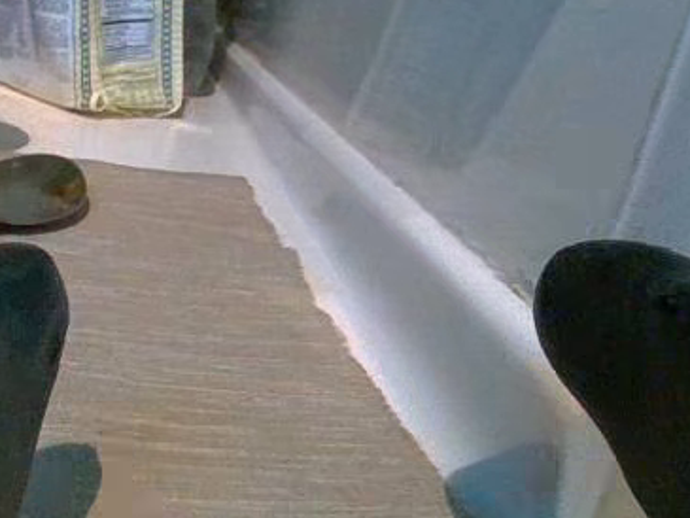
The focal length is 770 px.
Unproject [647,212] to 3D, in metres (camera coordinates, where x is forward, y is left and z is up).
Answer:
(0.136, -0.051, 0.008)

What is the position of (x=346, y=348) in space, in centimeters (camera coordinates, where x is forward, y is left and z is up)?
(20.2, 0.0, -2.3)

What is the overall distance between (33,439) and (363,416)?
0.096m

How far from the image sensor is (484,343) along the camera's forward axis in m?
0.163

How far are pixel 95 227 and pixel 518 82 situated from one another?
14.3 cm

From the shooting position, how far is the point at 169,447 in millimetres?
147

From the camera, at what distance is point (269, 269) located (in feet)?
0.802

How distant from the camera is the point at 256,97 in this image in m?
0.452

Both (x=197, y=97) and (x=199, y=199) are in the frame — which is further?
(x=197, y=97)

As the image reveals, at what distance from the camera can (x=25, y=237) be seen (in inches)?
8.85

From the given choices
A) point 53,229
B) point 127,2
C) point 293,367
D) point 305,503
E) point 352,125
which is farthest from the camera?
point 127,2

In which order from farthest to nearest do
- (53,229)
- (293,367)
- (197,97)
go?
(197,97) → (53,229) → (293,367)

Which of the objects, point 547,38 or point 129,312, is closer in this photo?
point 547,38

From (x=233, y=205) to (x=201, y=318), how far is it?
0.340 ft

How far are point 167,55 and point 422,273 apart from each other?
29.6 cm

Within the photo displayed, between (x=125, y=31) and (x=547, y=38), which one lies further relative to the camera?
(x=125, y=31)

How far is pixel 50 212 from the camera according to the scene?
240 mm

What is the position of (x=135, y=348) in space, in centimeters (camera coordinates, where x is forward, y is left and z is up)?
(17.9, 5.0, -2.1)

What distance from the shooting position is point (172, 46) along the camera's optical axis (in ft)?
1.427

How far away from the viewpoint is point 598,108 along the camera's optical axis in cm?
15.0

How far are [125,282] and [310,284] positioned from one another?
5.8 centimetres

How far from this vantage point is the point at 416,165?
0.230m

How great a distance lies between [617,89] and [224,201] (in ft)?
0.605
